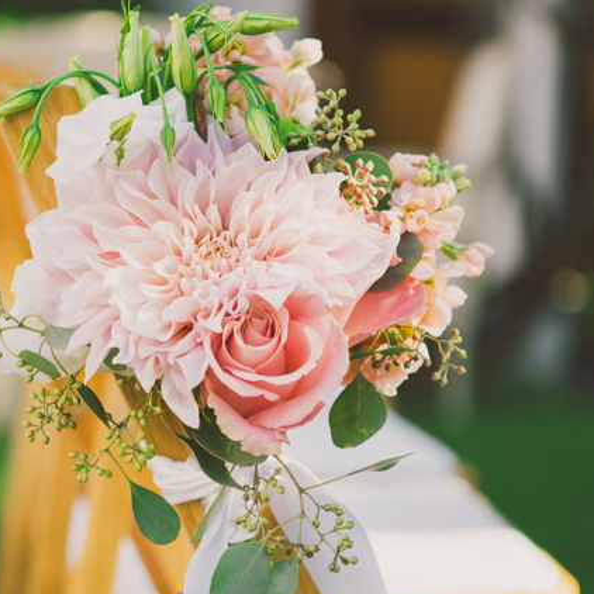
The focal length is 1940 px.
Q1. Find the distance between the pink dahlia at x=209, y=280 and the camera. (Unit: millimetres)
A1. 846 millimetres

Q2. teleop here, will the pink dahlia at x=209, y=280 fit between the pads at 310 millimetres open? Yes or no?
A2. yes

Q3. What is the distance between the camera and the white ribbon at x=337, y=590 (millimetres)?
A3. 930 millimetres

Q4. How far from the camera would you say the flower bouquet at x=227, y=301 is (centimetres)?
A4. 84.2 centimetres

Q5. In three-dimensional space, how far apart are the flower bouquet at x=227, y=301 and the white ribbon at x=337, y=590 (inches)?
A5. 6.7 inches

